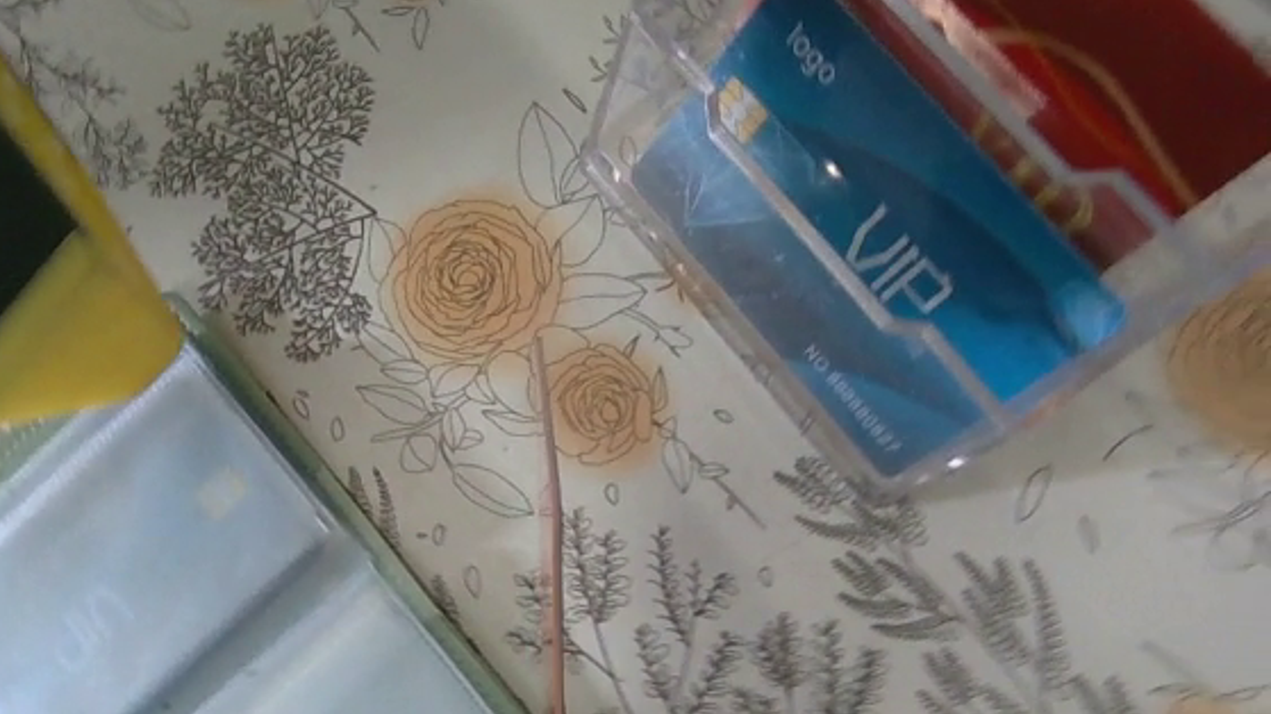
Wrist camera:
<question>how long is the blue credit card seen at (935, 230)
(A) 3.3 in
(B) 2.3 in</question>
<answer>A</answer>
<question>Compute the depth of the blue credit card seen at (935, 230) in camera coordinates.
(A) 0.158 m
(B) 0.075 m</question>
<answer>A</answer>
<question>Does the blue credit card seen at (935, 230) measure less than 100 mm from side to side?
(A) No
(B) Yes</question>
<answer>B</answer>
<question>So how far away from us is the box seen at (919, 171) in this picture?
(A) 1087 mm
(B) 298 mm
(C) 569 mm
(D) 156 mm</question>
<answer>D</answer>
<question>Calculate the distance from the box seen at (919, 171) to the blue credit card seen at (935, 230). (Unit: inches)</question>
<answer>0.4 in</answer>
